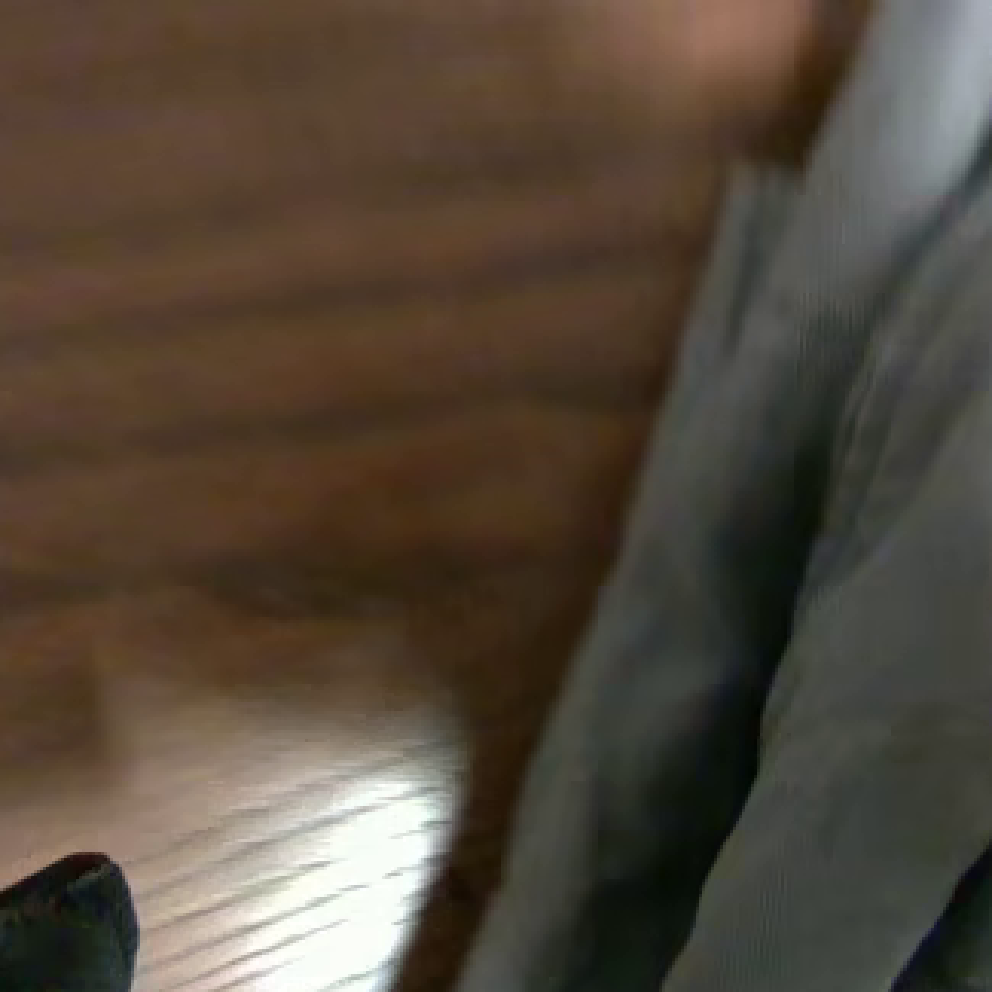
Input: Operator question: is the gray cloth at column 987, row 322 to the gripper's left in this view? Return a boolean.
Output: false
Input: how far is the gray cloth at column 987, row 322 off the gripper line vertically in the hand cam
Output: up: 0.044 metres
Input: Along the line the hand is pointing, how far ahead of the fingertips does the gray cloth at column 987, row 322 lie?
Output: around 0.052 metres
